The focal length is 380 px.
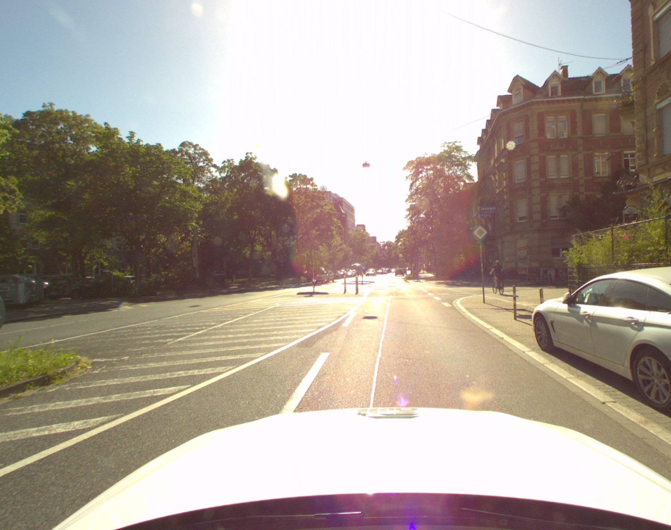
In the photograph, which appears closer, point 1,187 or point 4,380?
point 4,380

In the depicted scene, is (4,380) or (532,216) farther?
(532,216)

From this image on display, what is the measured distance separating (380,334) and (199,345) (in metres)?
3.77

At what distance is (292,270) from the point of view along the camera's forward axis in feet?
223

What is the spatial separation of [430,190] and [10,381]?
165 feet

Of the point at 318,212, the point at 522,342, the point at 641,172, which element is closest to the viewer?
the point at 522,342

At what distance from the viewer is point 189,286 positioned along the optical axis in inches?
1493

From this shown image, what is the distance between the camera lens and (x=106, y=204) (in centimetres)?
2719

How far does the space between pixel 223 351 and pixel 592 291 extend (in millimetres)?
6215

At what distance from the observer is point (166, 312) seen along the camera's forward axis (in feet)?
50.5

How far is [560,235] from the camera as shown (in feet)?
100

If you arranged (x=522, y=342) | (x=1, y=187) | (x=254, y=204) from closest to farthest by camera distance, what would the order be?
1. (x=522, y=342)
2. (x=1, y=187)
3. (x=254, y=204)

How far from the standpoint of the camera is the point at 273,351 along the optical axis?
278 inches

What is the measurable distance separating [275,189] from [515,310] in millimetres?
37716

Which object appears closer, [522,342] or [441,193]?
[522,342]

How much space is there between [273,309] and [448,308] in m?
6.45

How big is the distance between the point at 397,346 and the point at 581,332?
3.23m

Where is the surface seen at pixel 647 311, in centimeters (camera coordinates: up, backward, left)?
(-50, -374, -344)

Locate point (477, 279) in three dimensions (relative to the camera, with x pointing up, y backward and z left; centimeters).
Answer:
(-135, -3540, -1407)

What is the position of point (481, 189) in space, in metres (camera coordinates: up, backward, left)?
(9.56, -46.07, -18.88)

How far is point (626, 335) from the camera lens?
394 cm

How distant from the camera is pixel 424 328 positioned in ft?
29.8

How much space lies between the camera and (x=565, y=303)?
5494mm
